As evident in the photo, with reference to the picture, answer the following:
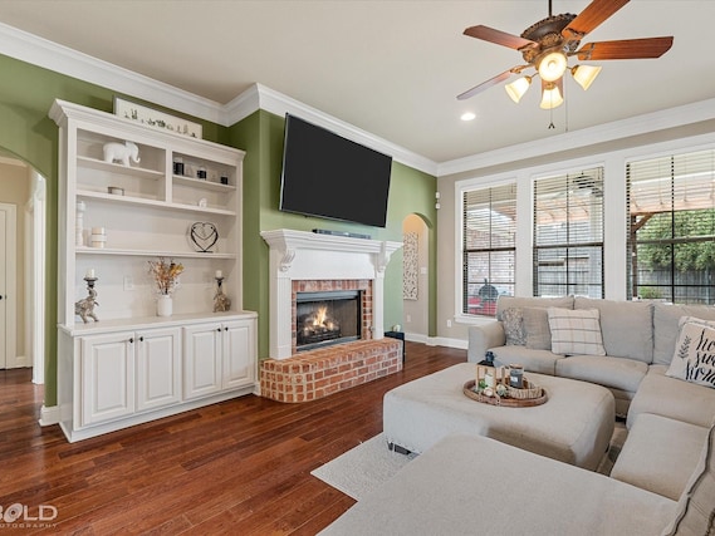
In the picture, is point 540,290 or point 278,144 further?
point 540,290

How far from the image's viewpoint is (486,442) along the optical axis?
4.85ft

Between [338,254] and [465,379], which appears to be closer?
[465,379]

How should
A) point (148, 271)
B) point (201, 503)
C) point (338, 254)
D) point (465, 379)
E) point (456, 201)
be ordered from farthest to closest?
point (456, 201)
point (338, 254)
point (148, 271)
point (465, 379)
point (201, 503)

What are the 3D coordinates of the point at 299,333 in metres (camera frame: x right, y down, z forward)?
(-0.62, 0.71, 4.02)

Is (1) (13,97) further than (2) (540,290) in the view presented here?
No

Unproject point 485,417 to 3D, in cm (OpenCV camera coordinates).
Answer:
(69, 80, 192)

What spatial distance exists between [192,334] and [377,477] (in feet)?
6.56

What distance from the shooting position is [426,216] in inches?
228

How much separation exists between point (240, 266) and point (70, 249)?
136 cm

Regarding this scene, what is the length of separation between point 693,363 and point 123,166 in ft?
14.8

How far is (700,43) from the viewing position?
2680mm

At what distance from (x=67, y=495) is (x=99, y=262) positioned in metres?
1.85

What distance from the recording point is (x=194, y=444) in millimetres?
2592

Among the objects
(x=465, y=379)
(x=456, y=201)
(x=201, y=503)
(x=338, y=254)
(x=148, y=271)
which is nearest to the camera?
(x=201, y=503)

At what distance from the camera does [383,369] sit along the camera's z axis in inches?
165

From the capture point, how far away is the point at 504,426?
6.07ft

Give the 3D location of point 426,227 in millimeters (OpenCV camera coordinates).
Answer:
(1162, -670, 6056)

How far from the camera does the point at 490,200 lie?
214 inches

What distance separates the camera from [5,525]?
5.95 ft

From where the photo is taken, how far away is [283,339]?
3.66 metres

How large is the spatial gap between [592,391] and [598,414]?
1.02 ft

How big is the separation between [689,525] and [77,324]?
3618mm
